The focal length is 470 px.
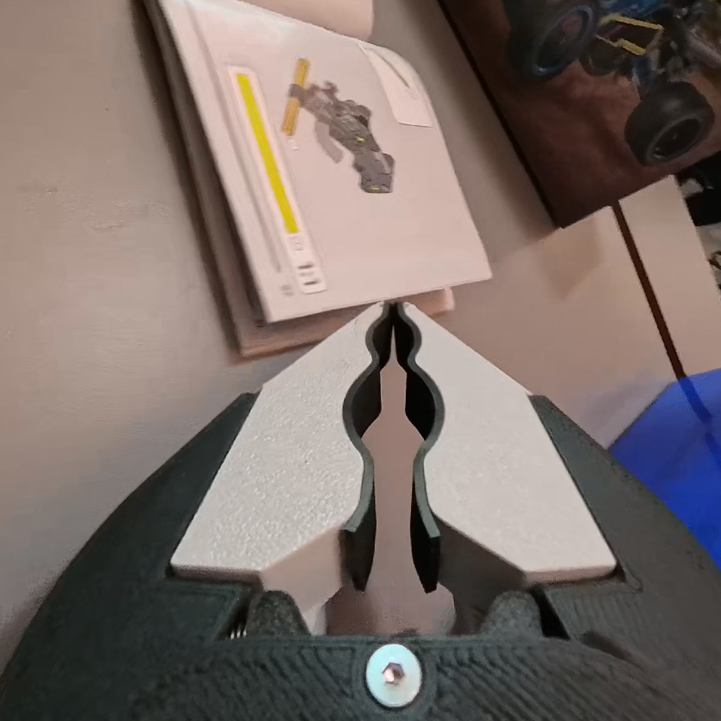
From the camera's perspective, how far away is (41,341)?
0.12 metres

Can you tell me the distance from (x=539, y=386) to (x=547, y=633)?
0.19m

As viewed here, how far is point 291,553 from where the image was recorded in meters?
0.07

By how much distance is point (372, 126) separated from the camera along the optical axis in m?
0.18

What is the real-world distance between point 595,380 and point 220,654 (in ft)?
0.87

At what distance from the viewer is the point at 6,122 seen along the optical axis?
130 millimetres

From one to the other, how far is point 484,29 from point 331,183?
6.94 inches

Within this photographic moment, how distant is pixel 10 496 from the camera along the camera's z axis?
0.374 feet

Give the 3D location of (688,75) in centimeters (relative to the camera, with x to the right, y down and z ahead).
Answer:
(15.4, -13.4, 20.5)

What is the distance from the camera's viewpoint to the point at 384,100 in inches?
7.41

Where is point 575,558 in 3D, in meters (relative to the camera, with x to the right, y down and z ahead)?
(0.030, 0.027, 0.064)

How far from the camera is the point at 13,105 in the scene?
0.432 ft

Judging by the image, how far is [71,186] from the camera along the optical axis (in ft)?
0.44

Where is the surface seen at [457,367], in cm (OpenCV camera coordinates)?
(2.2, 0.1, 10.1)

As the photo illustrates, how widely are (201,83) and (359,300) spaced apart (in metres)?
0.08

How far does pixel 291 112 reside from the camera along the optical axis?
0.15 meters
